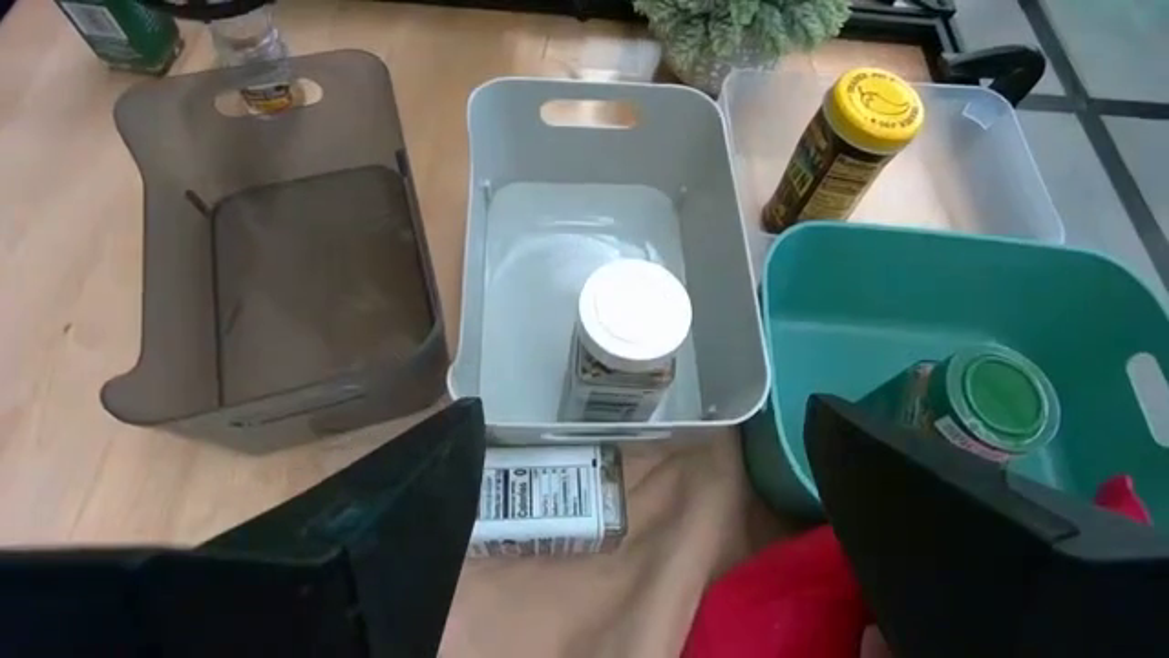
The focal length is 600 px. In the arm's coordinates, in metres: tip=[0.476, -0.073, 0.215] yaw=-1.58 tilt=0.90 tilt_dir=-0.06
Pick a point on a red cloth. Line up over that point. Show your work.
Red cloth: at (786, 613)
Where the gripper would land: (572, 586)
Offset right in the picture ≈ 0.093 m
Offset up in the picture ≈ -0.013 m
Picture right, in the arm's axes = (cos(yaw), sin(yaw)) = (cos(-1.58), sin(-1.58)) = (-0.009, -1.000)
Picture up, in the arm's axes = (-sin(yaw), cos(yaw)) = (1.000, -0.009)
Move = offset right · picture right + offset up · picture up = 0.093 · (-0.009, -1.000) + (-0.013) · (1.000, -0.009) = (-0.014, -0.093) m
Target = tip + move = (0.476, -0.073) + (-0.014, -0.093) = (0.462, -0.166) m
Length of the move = √((-0.014)² + (-0.093)²) = 0.094 m
Already lined up (within 0.02 m)? 0.094 ≥ 0.02, so no
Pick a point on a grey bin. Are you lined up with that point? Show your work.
Grey bin: at (167, 258)
Where the gripper would land: (572, 586)
Offset right in the picture ≈ -0.221 m
Offset up in the picture ≈ 0.151 m
Picture right, in the arm's axes = (cos(yaw), sin(yaw)) = (cos(-1.58), sin(-1.58)) = (-0.009, -1.000)
Picture up, in the arm's axes = (-sin(yaw), cos(yaw)) = (1.000, -0.009)
Move = offset right · picture right + offset up · picture up = -0.221 · (-0.009, -1.000) + 0.151 · (1.000, -0.009) = (0.153, 0.220) m
Target = tip + move = (0.476, -0.073) + (0.153, 0.220) = (0.629, 0.147) m
Length of the move = √(0.153² + 0.220²) = 0.268 m
Lined up (within 0.02 m)? 0.268 ≥ 0.02, so no
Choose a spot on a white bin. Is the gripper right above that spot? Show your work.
White bin: at (490, 258)
Where the gripper would land: (572, 586)
Offset right in the picture ≈ -0.055 m
Offset up in the picture ≈ 0.185 m
Picture right, in the arm's axes = (cos(yaw), sin(yaw)) = (cos(-1.58), sin(-1.58)) = (-0.009, -1.000)
Picture up, in the arm's axes = (-sin(yaw), cos(yaw)) = (1.000, -0.009)
Move = offset right · picture right + offset up · picture up = -0.055 · (-0.009, -1.000) + 0.185 · (1.000, -0.009) = (0.185, 0.053) m
Target = tip + move = (0.476, -0.073) + (0.185, 0.053) = (0.661, -0.020) m
Length of the move = √(0.185² + 0.053²) = 0.192 m
Lined up (within 0.02 m)? 0.192 ≥ 0.02, so no
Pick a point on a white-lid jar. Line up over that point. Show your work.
White-lid jar: at (634, 342)
Where the gripper would land: (572, 586)
Offset right in the picture ≈ 0.015 m
Offset up in the picture ≈ 0.073 m
Picture right, in the arm's axes = (cos(yaw), sin(yaw)) = (cos(-1.58), sin(-1.58)) = (-0.009, -1.000)
Picture up, in the arm's axes = (-sin(yaw), cos(yaw)) = (1.000, -0.009)
Move = offset right · picture right + offset up · picture up = 0.015 · (-0.009, -1.000) + 0.073 · (1.000, -0.009) = (0.073, -0.016) m
Target = tip + move = (0.476, -0.073) + (0.073, -0.016) = (0.549, -0.089) m
Length of the move = √(0.073² + (-0.016)²) = 0.075 m
Already lined up (within 0.02 m)? 0.075 ≥ 0.02, so no
